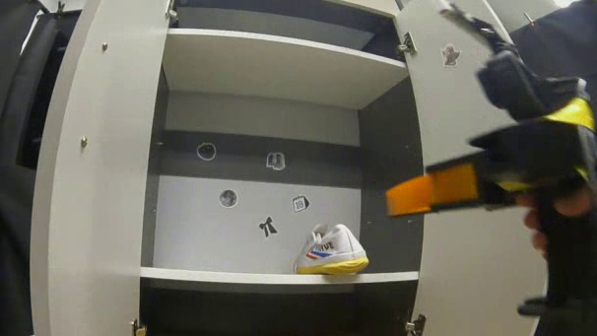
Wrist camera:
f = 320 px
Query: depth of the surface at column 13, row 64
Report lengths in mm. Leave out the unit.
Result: 634
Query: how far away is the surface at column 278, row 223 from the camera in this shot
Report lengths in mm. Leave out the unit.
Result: 652
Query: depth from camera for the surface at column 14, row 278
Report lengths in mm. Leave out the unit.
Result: 605
